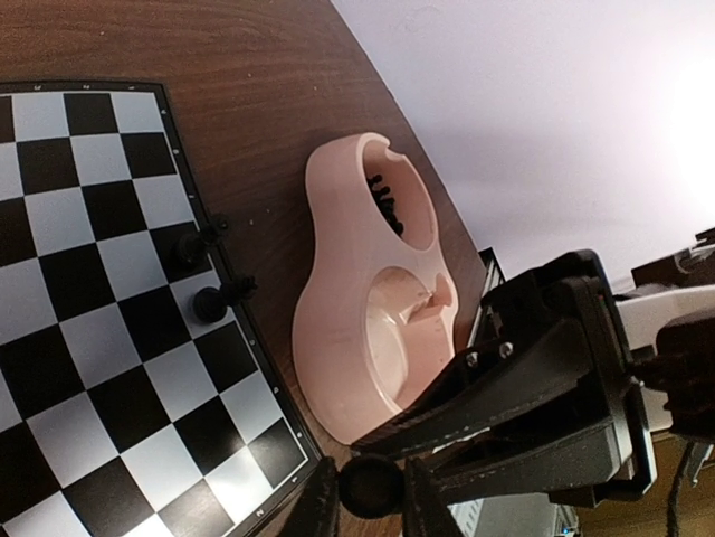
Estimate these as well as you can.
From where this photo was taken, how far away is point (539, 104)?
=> 22 inches
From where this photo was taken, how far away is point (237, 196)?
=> 10 inches
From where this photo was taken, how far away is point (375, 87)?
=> 22 inches
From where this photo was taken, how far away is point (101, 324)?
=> 6 inches
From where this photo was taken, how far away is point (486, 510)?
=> 15 inches
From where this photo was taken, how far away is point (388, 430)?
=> 4 inches
